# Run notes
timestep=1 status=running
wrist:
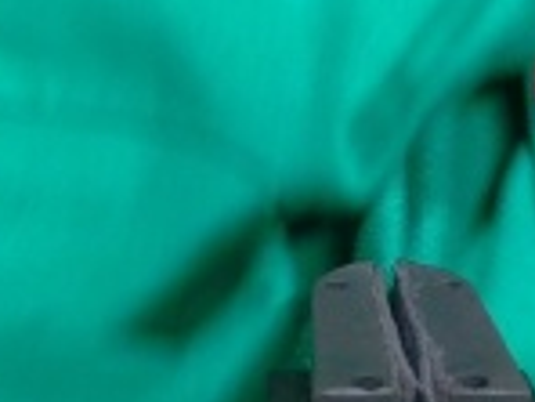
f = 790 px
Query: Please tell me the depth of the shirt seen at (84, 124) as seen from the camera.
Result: 15.1 cm
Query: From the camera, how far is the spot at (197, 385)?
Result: 11.9 cm
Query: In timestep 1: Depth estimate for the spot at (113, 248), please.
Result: 13.1 cm
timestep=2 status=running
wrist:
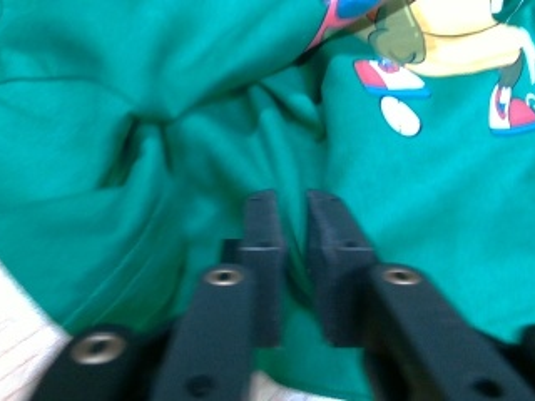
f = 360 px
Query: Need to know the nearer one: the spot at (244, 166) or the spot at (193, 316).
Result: the spot at (193, 316)
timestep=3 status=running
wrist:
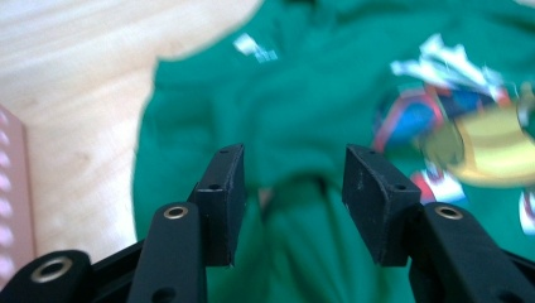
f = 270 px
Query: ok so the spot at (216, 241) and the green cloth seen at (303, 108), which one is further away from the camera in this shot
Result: the green cloth seen at (303, 108)
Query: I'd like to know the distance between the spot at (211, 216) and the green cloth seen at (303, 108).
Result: 12.8 cm
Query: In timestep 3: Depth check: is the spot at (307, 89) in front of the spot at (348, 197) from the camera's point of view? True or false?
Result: false
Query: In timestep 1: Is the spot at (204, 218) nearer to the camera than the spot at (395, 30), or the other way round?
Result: the spot at (204, 218)
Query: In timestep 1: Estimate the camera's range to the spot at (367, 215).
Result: 14.3 cm
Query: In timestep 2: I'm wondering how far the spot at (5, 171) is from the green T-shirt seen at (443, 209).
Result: 15.0 cm
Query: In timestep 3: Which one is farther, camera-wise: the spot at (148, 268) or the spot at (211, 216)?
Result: the spot at (211, 216)
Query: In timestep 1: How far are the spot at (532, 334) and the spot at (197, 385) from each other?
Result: 5.8 cm
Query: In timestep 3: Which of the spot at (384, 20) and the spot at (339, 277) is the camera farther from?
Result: the spot at (384, 20)
